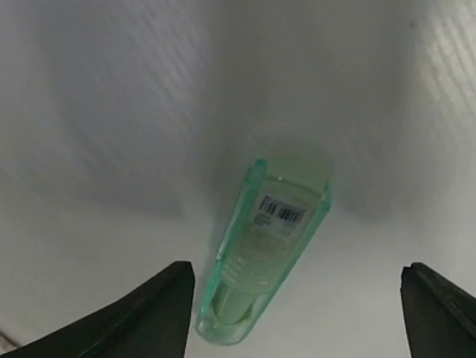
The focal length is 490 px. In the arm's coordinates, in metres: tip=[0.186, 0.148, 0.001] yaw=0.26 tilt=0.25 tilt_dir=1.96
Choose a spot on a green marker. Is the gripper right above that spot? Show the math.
Green marker: at (261, 244)
Going straight down, the gripper lands at: (297, 242)
Error right in the picture ≈ -0.012 m
Error up in the picture ≈ -0.001 m
Picture right, in the arm's axes = (cos(yaw), sin(yaw)) = (cos(0.26), sin(0.26)) = (0.966, 0.257)
Picture up, in the arm's axes = (-sin(yaw), cos(yaw)) = (-0.257, 0.966)
Move = error right × picture right + error up × picture up = -0.012 × (0.966, 0.257) + (-0.001) × (-0.257, 0.966) = (-0.011, -0.004) m
Goal = tip + move = (0.186, 0.148) + (-0.011, -0.004) = (0.175, 0.144) m
Length of the move = √((-0.011)² + (-0.004)²) = 0.012 m
Lined up (within 0.02 m)? 0.012 < 0.02, so yes
